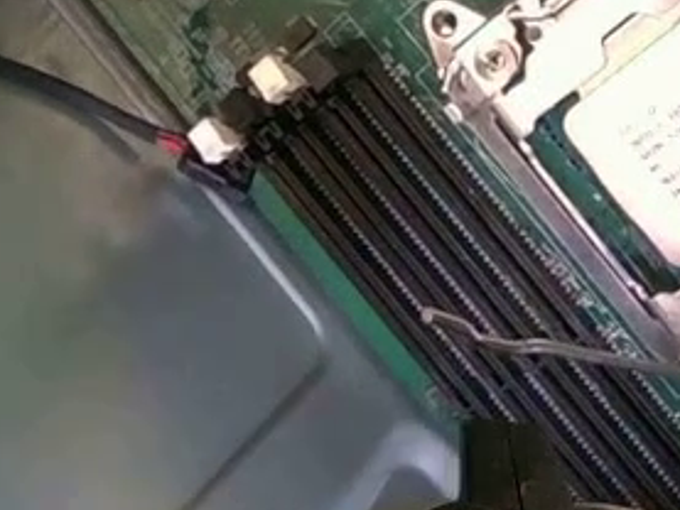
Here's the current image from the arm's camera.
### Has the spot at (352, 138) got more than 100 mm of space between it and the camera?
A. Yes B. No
A

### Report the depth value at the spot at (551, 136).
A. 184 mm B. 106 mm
A

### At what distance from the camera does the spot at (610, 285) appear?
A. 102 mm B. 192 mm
B

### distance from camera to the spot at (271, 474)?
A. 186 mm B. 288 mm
A

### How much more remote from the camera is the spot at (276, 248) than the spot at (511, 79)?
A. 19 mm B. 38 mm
B

